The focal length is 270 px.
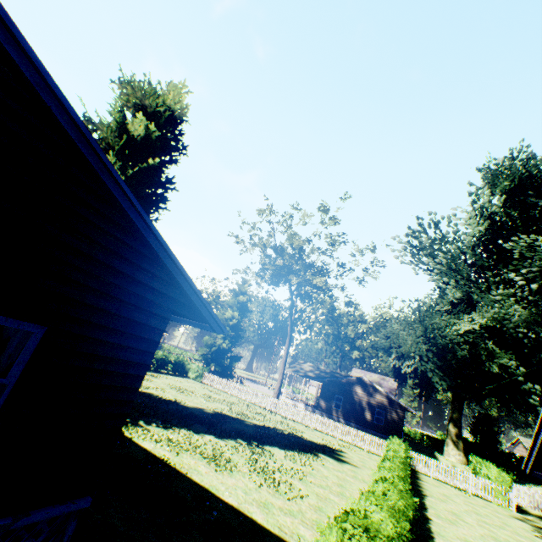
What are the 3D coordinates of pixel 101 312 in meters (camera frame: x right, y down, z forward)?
(-2.83, 0.68, 4.51)

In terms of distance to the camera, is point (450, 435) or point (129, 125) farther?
point (450, 435)

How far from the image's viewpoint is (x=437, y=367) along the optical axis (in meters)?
35.2

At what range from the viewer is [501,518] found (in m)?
16.4

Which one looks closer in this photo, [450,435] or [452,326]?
[452,326]

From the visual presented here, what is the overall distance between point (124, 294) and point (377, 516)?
7.12m

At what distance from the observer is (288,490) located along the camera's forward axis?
10438 millimetres

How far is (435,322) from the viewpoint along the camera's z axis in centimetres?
3050

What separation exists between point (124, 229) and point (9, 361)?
5933 millimetres

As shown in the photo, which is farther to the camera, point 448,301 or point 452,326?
point 448,301

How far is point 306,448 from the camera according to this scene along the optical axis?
59.1 ft

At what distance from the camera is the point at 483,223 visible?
552 inches

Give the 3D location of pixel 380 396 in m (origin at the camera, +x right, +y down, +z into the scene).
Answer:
(13.41, 15.37, 33.12)

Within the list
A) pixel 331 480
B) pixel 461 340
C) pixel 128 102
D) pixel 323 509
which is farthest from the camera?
pixel 461 340

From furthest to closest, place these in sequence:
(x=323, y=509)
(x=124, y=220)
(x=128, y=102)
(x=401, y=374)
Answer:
1. (x=401, y=374)
2. (x=128, y=102)
3. (x=323, y=509)
4. (x=124, y=220)

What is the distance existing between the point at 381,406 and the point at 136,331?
35.2 meters

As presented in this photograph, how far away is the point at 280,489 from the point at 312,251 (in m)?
22.5

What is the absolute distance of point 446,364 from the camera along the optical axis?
34500 mm

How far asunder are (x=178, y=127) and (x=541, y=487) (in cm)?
4472

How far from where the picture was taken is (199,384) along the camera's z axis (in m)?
31.2

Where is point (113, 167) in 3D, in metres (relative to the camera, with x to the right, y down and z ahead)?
(-2.24, -1.47, 3.84)

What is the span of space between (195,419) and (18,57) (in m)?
17.0

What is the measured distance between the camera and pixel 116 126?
54.0 feet
